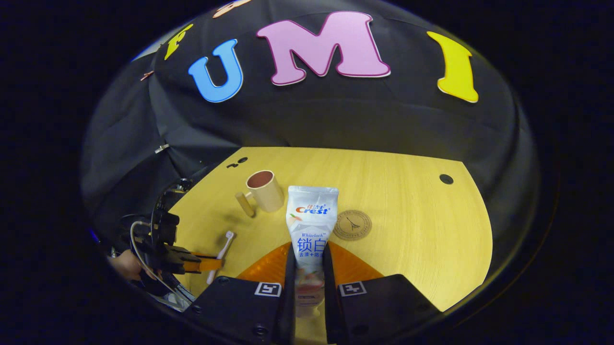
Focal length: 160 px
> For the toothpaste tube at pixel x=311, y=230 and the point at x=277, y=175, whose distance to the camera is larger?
the point at x=277, y=175
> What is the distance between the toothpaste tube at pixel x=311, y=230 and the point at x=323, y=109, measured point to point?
around 47.2 cm
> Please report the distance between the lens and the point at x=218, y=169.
around 67.3 cm
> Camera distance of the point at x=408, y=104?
around 34.5 cm
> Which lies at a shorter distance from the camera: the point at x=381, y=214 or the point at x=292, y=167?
the point at x=381, y=214
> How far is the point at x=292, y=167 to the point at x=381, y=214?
around 36.2 cm
